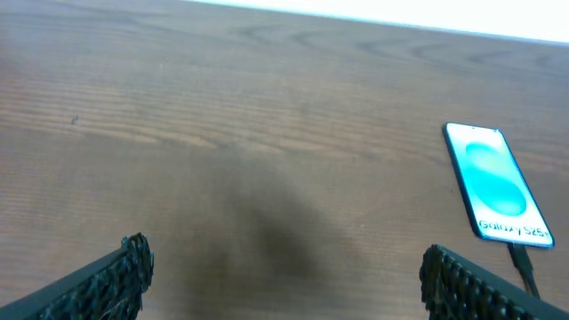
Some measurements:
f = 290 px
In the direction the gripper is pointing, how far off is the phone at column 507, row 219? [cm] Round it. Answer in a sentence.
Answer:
The phone at column 507, row 219 lies ahead of the gripper tips, along the gripper axis, by 16 centimetres.
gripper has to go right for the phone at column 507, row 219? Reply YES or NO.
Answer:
YES.
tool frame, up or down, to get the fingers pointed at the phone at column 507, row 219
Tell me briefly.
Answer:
Go down.
